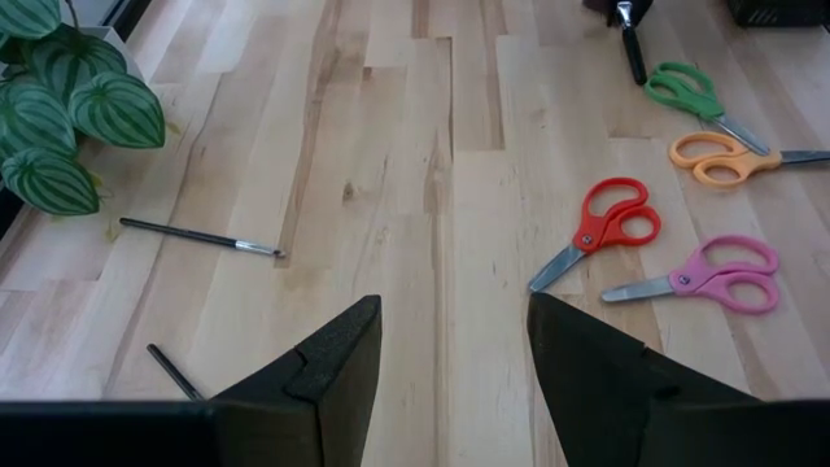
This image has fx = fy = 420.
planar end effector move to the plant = 0.268 m to the left, then 0.052 m up.
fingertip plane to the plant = 0.228 m.
